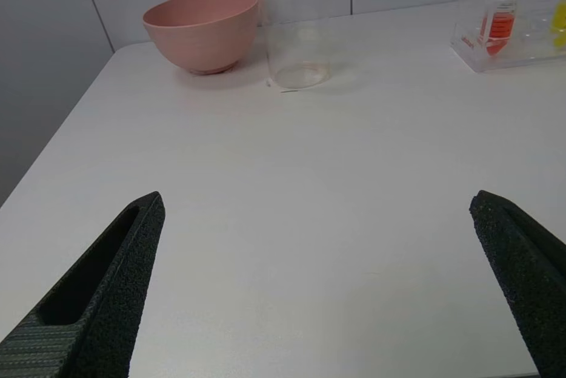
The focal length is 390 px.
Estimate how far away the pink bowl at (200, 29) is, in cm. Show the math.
Actual size: about 12.5 cm
Edge pixels: (150, 37), (254, 37)
Size in the image = 254 - 150 = 104 px
Depth = focal length * actual size / size in the image = 390 * 12.5 / 104 = 46.9 cm
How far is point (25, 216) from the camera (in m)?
0.349
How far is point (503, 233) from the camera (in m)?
0.103
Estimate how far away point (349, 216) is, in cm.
30.1
